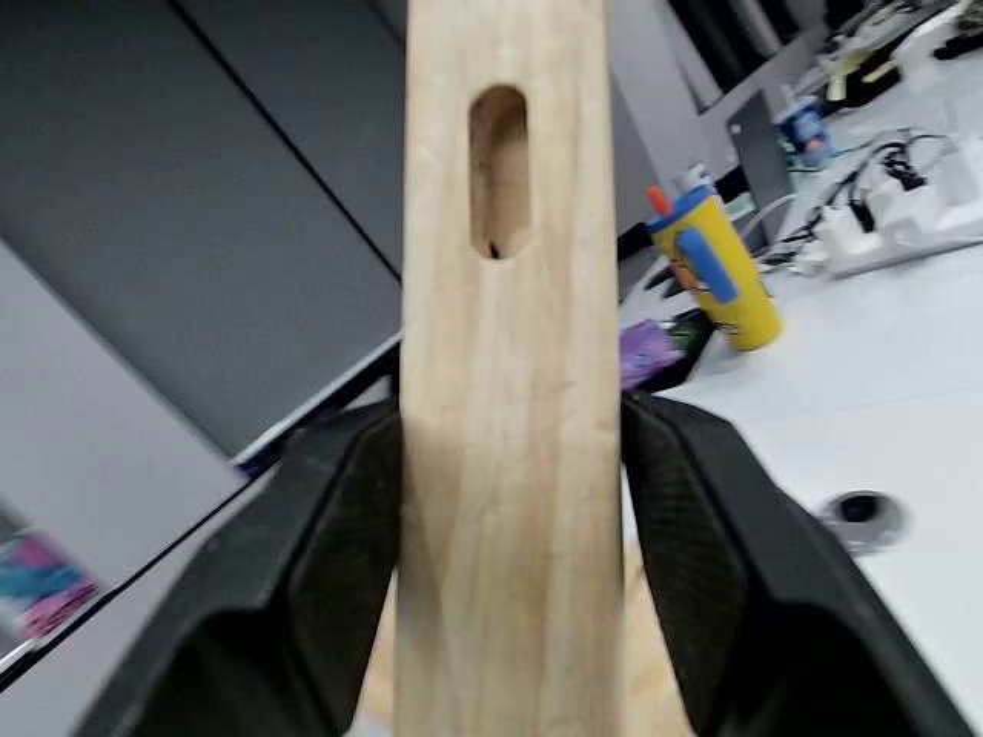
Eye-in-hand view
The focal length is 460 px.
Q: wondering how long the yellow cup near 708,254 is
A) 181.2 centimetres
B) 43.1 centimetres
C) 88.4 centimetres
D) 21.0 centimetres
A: D) 21.0 centimetres
